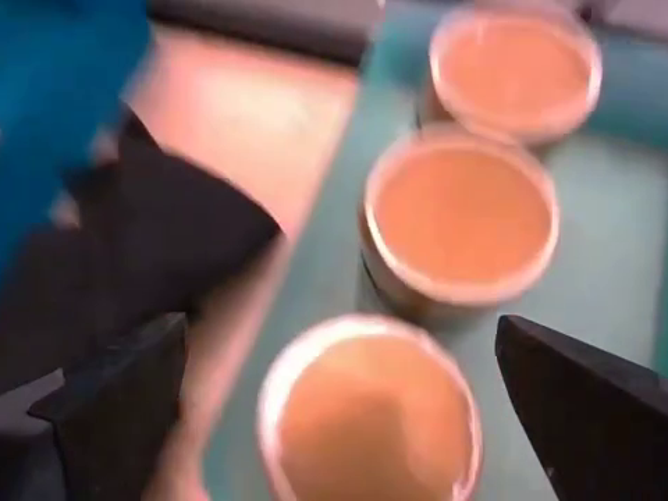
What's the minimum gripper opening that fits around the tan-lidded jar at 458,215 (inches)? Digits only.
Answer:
2.3
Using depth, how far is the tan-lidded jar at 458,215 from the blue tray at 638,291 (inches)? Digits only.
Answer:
6.3
